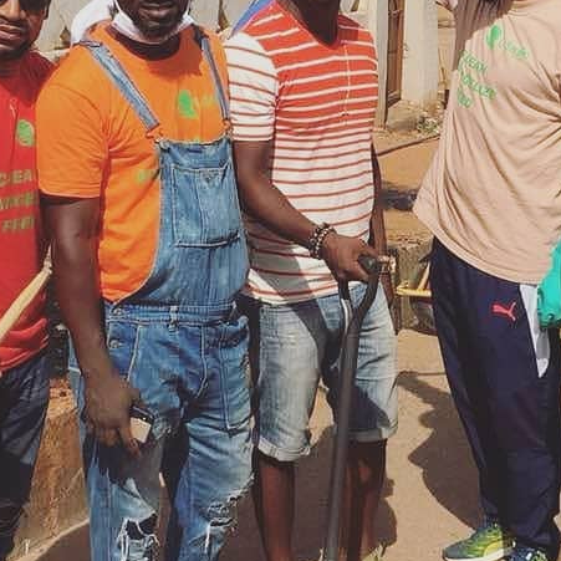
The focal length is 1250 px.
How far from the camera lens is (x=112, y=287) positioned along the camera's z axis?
292 centimetres

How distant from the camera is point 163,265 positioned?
9.55ft

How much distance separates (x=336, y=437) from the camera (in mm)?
3203

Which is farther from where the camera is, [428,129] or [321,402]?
[428,129]

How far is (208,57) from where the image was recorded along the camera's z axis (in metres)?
3.02

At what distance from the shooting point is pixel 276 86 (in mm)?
3193

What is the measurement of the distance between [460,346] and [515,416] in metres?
0.27

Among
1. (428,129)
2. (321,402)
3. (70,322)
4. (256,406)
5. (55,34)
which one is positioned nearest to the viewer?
(70,322)

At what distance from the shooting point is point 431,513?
14.4ft

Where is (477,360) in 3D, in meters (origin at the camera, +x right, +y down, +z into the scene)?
(0.58, 0.24, 3.68)

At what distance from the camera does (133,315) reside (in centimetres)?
294

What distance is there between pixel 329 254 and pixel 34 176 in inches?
29.9

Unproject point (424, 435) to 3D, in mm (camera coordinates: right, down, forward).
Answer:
(583, 628, 5050)

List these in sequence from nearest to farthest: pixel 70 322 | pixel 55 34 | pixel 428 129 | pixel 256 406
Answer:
pixel 70 322, pixel 256 406, pixel 55 34, pixel 428 129

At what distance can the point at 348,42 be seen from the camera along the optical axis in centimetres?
334

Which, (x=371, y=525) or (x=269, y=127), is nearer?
(x=269, y=127)

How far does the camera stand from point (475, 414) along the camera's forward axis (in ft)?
12.7

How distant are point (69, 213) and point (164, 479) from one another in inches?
35.5

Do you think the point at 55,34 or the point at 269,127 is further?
the point at 55,34

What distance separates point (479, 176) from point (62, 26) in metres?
3.86

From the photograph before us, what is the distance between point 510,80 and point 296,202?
0.70 meters

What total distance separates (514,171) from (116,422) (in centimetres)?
135

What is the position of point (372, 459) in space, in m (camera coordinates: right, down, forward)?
(0.27, 0.52, 3.63)
